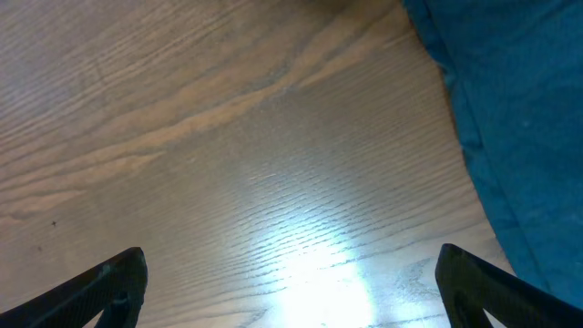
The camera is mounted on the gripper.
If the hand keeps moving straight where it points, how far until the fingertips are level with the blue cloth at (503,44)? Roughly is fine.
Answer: Ignoring sideways offset, the blue cloth is ahead of the fingertips along the approach axis by 16 centimeters.
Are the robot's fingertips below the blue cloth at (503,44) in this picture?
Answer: Yes.
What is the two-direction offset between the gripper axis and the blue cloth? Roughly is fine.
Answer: The gripper is lined up with the blue cloth once it moves 16 centimeters right and 6 centimeters up.
